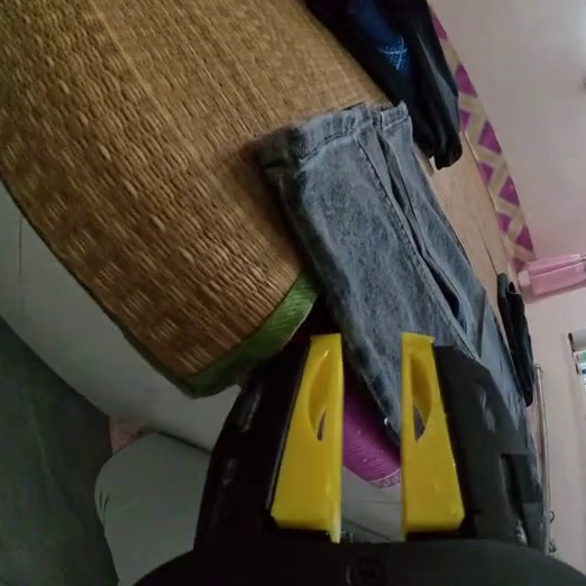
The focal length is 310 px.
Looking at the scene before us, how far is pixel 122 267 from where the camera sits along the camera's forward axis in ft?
0.392

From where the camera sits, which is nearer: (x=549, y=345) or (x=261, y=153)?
(x=261, y=153)

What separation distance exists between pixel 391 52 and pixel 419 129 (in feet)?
0.479

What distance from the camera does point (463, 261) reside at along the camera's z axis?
1.438 feet

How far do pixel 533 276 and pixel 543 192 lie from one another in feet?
1.946

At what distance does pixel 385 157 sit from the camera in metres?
0.285

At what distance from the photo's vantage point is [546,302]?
5.446 feet

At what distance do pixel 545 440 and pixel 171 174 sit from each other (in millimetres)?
1694

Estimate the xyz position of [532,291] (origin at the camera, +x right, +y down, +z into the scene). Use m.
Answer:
(1.626, -0.056, 1.759)

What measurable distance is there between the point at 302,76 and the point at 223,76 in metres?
0.095

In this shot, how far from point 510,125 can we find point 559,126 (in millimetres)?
322

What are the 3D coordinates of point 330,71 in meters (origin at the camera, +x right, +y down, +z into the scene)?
(0.023, -0.212, 0.266)

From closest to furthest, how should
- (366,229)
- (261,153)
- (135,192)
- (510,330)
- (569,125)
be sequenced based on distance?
(135,192) → (261,153) → (366,229) → (510,330) → (569,125)

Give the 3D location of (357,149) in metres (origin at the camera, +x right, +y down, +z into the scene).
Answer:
(0.042, -0.106, 0.219)

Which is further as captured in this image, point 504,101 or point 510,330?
point 504,101

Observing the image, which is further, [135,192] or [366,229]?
[366,229]

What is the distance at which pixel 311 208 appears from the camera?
0.147m

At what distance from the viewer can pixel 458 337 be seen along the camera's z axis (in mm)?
317

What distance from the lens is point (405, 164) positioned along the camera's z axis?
1.143 ft

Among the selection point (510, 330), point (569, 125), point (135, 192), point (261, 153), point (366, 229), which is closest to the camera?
point (135, 192)

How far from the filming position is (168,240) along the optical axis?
117mm

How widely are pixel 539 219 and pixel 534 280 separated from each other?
0.443 m

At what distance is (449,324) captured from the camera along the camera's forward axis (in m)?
0.306
